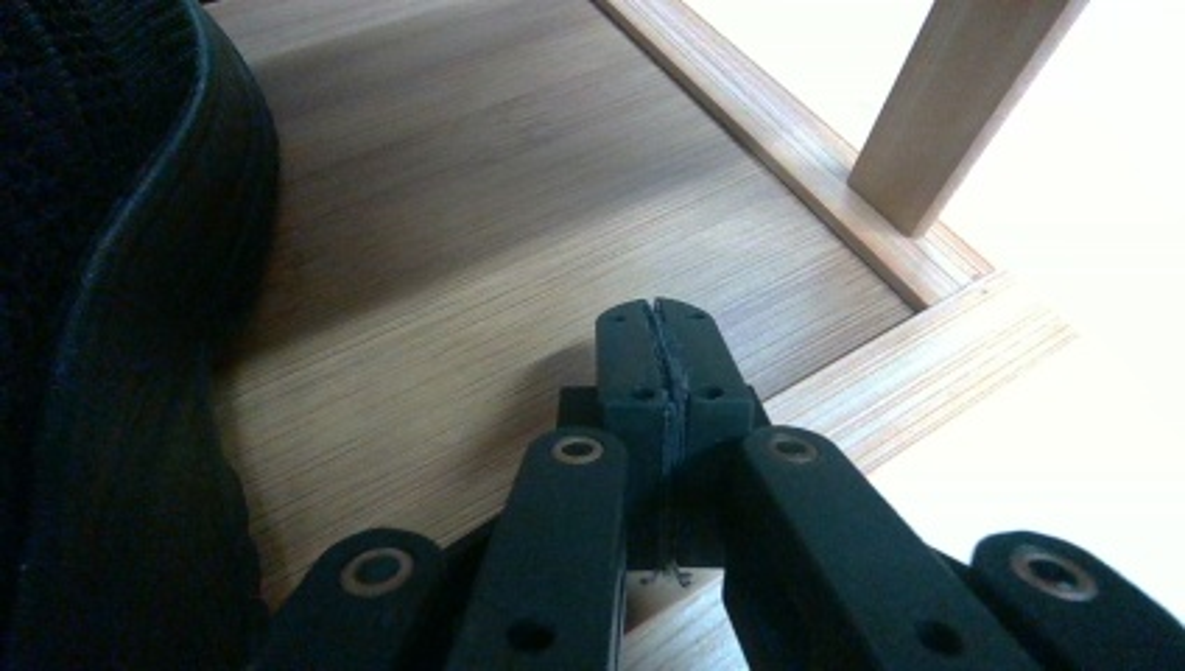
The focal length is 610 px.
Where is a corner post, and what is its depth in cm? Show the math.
Location: (962, 96)
Edges: (909, 57), (1000, 121)
Size in pixels = √((1000 - 909)² + (121 - 57)²) = 111 px
Actual size ≈ 2.0 cm
Depth = focal length · actual size / size in pixels = 610 · 2.0 / 111 = 11.0 cm
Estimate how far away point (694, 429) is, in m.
0.075
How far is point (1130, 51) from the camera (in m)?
0.188
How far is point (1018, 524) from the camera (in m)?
0.105
